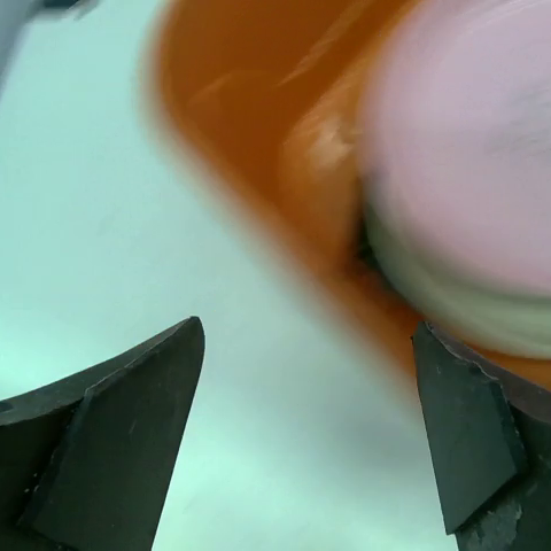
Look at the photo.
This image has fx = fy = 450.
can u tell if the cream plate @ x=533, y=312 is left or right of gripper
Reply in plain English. For alignment with the cream plate @ x=533, y=312, the direction of travel is right.
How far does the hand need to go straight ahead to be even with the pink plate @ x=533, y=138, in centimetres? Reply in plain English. Counting only the direction the gripper points, the pink plate @ x=533, y=138 is ahead of the jaw tips by 12.0 centimetres.
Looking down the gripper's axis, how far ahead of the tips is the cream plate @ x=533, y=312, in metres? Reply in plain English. For the fingertips to be even with the cream plate @ x=533, y=312, the arm must advance 0.051 metres.
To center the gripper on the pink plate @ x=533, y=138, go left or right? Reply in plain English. From the hand's current position, the pink plate @ x=533, y=138 is to the right.
